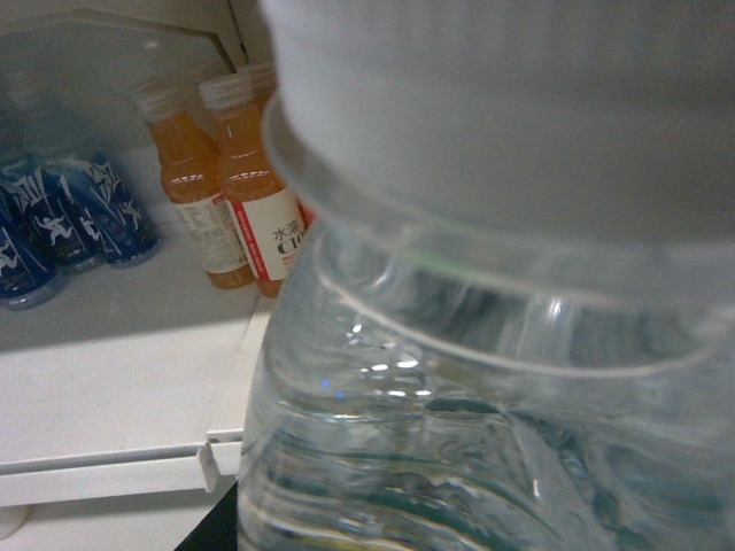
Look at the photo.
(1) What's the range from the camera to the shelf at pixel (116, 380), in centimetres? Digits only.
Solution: 41.2
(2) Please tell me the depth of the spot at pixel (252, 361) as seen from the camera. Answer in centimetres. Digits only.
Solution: 38.6
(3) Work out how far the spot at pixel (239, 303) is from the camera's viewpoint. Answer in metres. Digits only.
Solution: 0.470
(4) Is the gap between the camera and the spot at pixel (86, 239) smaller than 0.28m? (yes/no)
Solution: no
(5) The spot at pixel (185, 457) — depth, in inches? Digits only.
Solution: 13.2
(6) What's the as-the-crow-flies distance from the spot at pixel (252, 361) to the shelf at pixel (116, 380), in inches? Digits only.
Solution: 5.3
